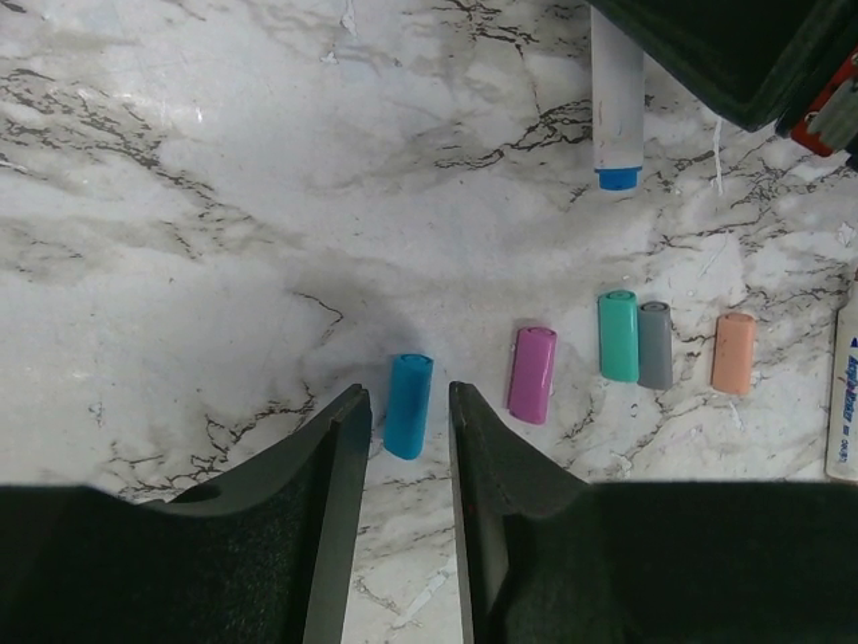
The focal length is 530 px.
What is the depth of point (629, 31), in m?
0.12
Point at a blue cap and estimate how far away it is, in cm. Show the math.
Location: (614, 180)
Edges: (599, 181), (638, 178)
Span in pixels = sqrt((638 - 599)**2 + (181 - 178)**2) = 39 px
Real span ~ 1.1 cm
Depth = focal length * real span / span in pixels = 530 * 1.1 / 39 = 14.9 cm
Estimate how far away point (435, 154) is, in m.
0.15
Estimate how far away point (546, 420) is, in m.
0.19
